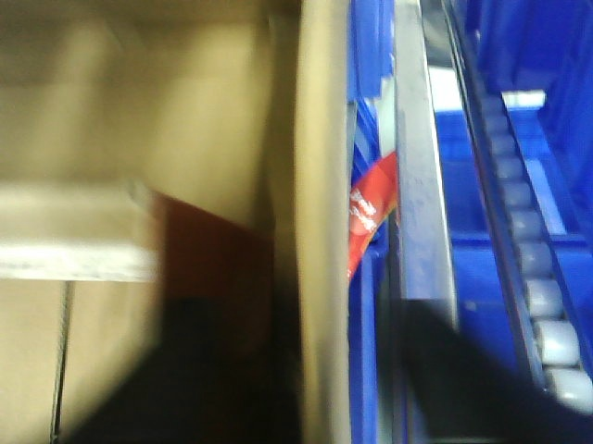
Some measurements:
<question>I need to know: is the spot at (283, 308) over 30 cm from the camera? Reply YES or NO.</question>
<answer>NO</answer>
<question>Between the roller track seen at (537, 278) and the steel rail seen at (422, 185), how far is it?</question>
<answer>11.5 cm</answer>
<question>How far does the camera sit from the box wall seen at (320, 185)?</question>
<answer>8.7 cm</answer>
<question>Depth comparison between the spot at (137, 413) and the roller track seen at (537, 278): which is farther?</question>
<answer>the roller track seen at (537, 278)</answer>
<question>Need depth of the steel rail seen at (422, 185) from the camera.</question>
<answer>37.9 cm</answer>
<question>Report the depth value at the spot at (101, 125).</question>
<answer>30.9 cm</answer>
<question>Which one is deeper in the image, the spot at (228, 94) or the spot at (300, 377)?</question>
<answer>the spot at (228, 94)</answer>
